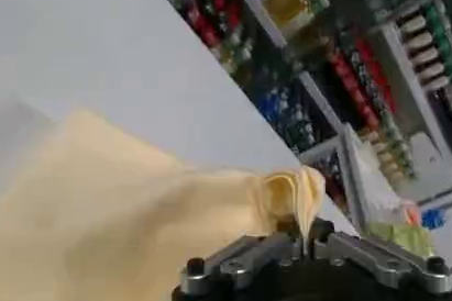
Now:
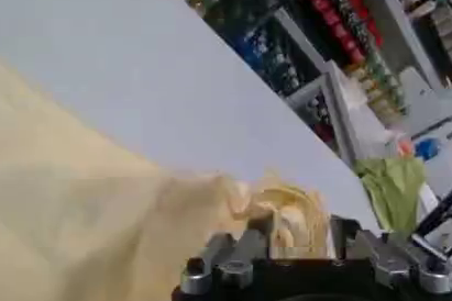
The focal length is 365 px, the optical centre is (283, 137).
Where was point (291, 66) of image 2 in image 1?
[309, 123]
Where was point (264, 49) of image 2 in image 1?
[285, 106]
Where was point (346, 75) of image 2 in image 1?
[360, 137]
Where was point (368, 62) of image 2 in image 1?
[382, 127]
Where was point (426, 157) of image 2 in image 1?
[432, 227]
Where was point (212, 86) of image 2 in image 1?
[250, 154]
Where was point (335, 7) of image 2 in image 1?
[355, 74]
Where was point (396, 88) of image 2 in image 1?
[407, 153]
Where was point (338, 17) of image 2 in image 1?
[356, 83]
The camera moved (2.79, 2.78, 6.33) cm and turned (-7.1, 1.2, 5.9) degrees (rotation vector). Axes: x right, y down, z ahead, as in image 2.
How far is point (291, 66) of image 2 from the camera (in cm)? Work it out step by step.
In image 1: (309, 123)
Lens distortion: small
With the camera's turn undone = (309, 123) rotated by (7.1, -1.2, -5.9) degrees = (298, 75)
Disparity in y = 75 - 66 = 9 px, too small to triangulate
Estimated depth ≈ 150.9 cm
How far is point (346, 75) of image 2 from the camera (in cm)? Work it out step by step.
In image 1: (360, 137)
Lens distortion: small
With the camera's turn undone = (360, 137) rotated by (7.1, -1.2, -5.9) degrees = (350, 84)
Disparity in y = 84 - 75 = 9 px, too small to triangulate
Estimated depth ≈ 154.6 cm
